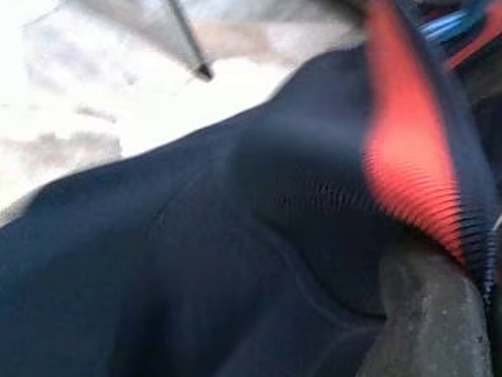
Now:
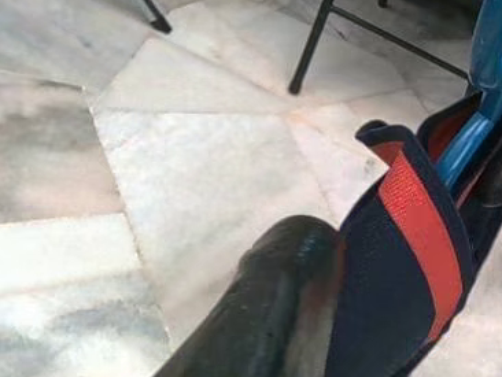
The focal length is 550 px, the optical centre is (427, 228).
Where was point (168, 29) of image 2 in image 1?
[210, 76]
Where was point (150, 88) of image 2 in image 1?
[182, 128]
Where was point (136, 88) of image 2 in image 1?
[169, 127]
